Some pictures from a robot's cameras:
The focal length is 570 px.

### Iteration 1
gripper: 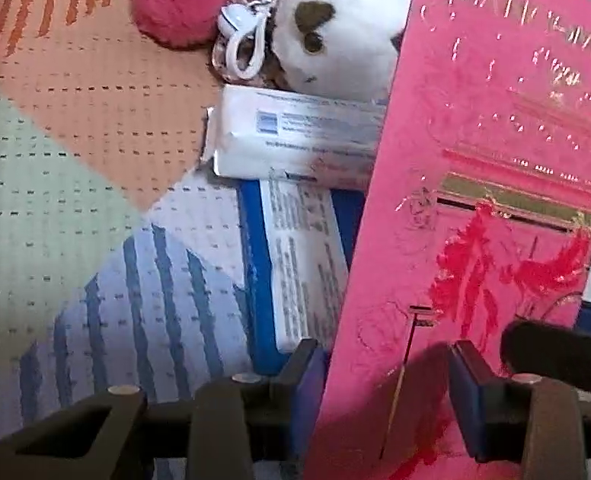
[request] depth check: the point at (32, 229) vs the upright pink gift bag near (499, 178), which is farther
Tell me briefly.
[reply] The point at (32, 229) lies farther out.

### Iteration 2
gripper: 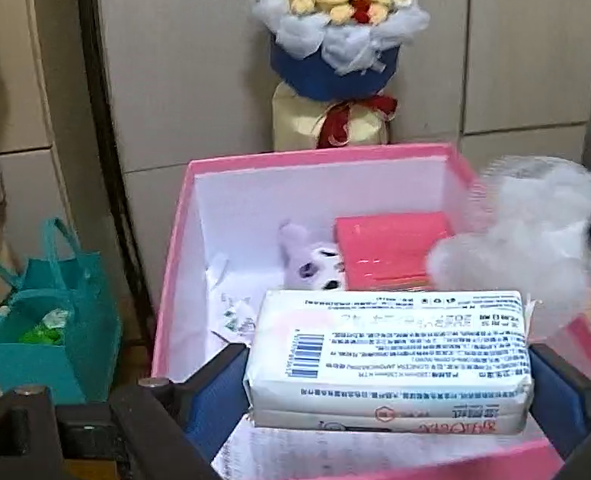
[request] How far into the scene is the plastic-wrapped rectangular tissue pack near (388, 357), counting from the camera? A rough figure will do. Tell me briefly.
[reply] 135 millimetres or so.
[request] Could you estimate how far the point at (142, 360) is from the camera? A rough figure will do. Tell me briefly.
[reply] 1280 millimetres.

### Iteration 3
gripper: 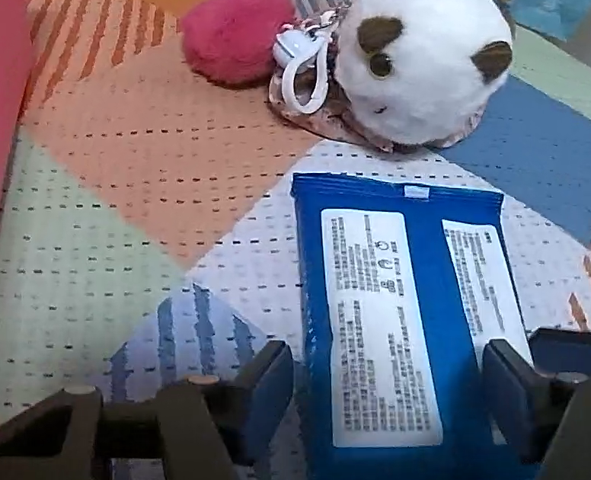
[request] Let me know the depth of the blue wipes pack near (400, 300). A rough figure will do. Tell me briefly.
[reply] Close to 173 millimetres.
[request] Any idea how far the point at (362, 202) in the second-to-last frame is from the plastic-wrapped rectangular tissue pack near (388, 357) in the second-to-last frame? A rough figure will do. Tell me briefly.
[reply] Looks like 324 millimetres.
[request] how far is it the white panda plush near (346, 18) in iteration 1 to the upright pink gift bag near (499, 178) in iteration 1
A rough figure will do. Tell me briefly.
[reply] My estimate is 104 millimetres.

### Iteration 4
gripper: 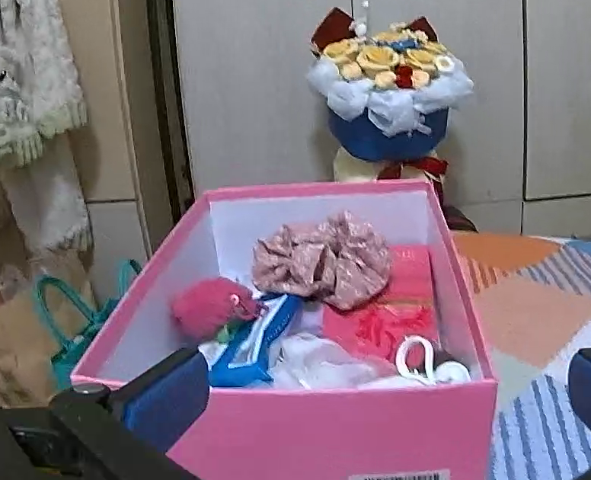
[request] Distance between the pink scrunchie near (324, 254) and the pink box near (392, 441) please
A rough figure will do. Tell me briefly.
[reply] approx 213 millimetres
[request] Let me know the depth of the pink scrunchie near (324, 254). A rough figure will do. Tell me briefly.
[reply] Maybe 443 millimetres.
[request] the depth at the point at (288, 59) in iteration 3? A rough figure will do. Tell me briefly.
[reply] 228 millimetres or so.
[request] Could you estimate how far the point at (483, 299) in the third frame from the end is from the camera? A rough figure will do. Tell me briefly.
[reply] Close to 147 millimetres.
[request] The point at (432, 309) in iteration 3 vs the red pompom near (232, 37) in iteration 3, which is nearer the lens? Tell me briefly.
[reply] The point at (432, 309) in iteration 3 sits closer.
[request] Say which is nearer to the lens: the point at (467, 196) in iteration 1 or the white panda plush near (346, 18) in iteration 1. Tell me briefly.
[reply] The point at (467, 196) in iteration 1, it seems.
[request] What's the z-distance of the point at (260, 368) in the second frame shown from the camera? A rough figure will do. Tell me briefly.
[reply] It's about 138 millimetres away.
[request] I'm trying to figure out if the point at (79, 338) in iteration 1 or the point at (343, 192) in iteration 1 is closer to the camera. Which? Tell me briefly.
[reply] Should be the point at (79, 338) in iteration 1.
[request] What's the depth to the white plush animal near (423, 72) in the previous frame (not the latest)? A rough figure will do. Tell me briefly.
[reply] I'd say 192 millimetres.
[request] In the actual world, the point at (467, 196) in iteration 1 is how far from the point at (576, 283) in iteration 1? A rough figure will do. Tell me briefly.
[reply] ~54 millimetres
